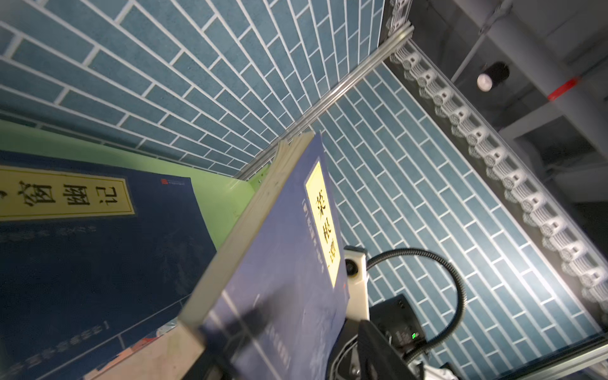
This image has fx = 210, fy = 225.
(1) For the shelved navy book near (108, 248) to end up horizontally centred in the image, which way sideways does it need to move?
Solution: right
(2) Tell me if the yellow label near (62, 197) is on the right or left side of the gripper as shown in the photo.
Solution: left
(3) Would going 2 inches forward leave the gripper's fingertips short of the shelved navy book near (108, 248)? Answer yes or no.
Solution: yes
